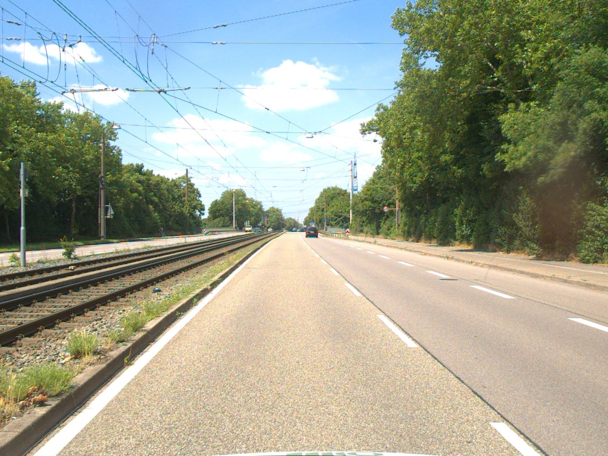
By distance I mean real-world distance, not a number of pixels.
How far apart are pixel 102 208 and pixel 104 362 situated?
75071 millimetres

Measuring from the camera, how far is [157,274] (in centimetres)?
2019

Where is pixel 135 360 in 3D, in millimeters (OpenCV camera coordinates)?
(-1919, 1439, 7005)

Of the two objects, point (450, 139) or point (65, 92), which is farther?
point (450, 139)

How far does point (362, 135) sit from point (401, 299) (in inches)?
1865

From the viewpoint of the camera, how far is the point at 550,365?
6982mm

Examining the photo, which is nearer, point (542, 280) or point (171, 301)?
point (171, 301)

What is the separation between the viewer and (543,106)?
88.6 ft

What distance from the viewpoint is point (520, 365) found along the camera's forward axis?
6.92m

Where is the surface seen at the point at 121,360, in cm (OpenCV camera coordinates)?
(-195, 135, 656)

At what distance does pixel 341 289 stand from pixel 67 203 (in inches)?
2636

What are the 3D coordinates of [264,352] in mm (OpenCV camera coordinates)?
(-479, 1443, 7443)

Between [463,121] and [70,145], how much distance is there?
42.2 m

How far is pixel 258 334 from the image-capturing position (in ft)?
28.4

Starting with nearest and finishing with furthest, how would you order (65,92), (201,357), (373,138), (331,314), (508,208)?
(201,357) < (331,314) < (65,92) < (508,208) < (373,138)

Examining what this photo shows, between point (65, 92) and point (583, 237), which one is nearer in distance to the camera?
point (65, 92)

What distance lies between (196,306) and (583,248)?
18.4 metres

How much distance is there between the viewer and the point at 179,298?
11618 mm

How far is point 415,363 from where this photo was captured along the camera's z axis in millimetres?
7013

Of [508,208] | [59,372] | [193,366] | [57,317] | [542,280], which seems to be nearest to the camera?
[59,372]

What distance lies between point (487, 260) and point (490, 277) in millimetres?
7660

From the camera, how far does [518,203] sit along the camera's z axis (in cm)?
3219

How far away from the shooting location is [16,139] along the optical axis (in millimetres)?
56917
